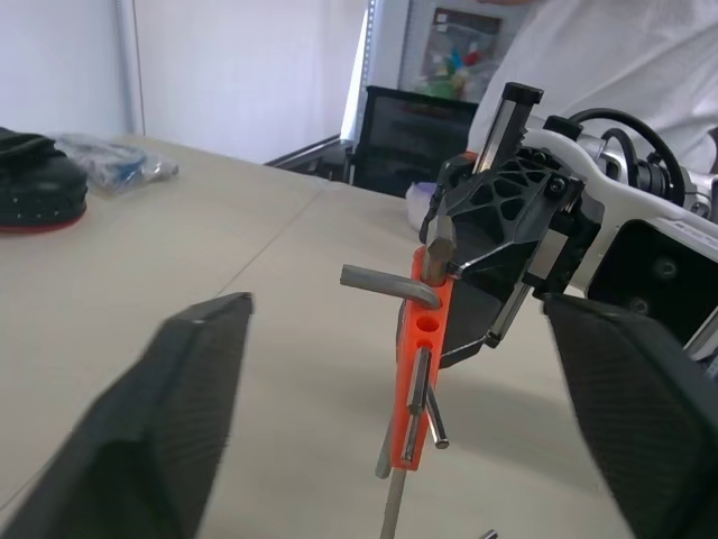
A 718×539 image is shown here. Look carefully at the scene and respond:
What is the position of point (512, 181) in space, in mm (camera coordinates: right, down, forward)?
(47, -29, 138)

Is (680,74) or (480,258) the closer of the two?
(480,258)

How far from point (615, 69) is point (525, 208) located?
0.591 m

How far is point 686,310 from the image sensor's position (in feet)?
0.477

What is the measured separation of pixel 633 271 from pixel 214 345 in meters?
0.142

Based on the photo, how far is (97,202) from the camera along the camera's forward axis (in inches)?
22.11

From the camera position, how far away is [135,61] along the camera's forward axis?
1039 millimetres

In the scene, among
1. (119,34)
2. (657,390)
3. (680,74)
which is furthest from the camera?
(119,34)

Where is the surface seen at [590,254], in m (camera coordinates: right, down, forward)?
(0.084, -0.008, 0.161)

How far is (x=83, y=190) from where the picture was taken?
52.1cm

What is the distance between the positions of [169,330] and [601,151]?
0.692 ft

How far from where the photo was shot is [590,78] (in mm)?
603

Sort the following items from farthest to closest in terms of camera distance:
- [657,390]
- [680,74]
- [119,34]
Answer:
1. [119,34]
2. [680,74]
3. [657,390]

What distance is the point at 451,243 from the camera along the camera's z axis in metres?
0.096

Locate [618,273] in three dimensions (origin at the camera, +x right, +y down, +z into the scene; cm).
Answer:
(9.1, -0.1, 15.6)

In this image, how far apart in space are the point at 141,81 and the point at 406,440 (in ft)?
4.078

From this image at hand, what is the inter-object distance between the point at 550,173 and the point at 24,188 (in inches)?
20.52

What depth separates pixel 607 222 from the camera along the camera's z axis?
0.160 metres

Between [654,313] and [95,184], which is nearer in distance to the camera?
[654,313]

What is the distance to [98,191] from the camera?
0.588 m

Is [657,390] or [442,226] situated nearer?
[657,390]

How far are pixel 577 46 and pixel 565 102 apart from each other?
75mm

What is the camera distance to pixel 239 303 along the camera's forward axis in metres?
0.091
